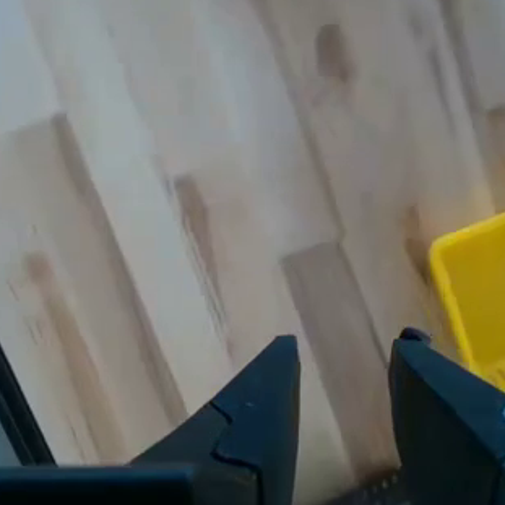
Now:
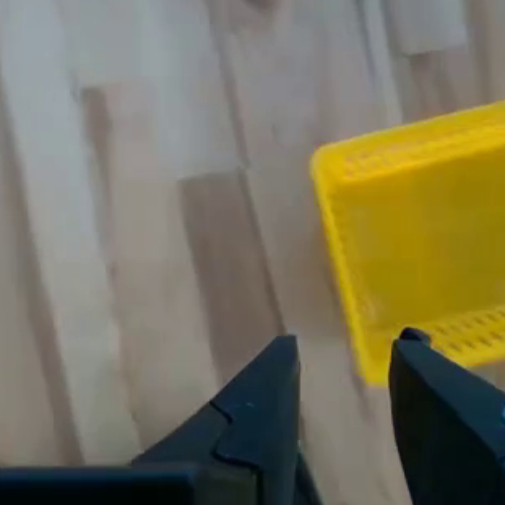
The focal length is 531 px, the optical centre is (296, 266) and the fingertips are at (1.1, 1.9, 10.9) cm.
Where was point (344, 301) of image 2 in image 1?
[461, 348]
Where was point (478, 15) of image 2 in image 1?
out of view
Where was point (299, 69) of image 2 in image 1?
[383, 135]
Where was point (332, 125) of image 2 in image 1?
[419, 186]
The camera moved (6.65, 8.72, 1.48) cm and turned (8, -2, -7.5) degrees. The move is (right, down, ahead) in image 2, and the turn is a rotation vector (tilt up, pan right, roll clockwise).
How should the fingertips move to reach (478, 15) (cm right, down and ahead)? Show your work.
In image 1: out of view, so can't triangulate
Depth ≈ 29.4 cm
Right of the camera ≈ 10.1 cm
Down from the camera ≈ -14.1 cm
Offset = (right, down, depth) - fingertips = (10.1, -14.1, 29.4) - (1.1, 1.9, 10.9) = (9.0, -16.0, 18.5) cm
Between the fingers? no
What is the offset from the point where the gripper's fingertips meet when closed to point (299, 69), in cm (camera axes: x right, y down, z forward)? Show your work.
In image 1: (383, 135)
Lens distortion: small
Corrected for the turn = (383, 135) rotated by (-8, 2, 7.5) degrees = (411, 224)
Shift in y = 224 - 69 = 155 px
Pixels from centre = 224 - 266 = -42 px
Depth = (focal length · move down - pixels from centre · move ahead) / shift = (531 · 8.72 - (-42) · 1.48) / 155 = (4630.32 - (-62.16)) / 155 = 4692.48 / 155 = 30.3 cm
Right of the camera ≈ 0.2 cm
Down from the camera ≈ -11.4 cm
Offset = (right, down, depth) - fingertips = (0.2, -11.4, 30.3) - (1.1, 1.9, 10.9) = (-0.9, -13.3, 19.4) cm
Between the fingers? no
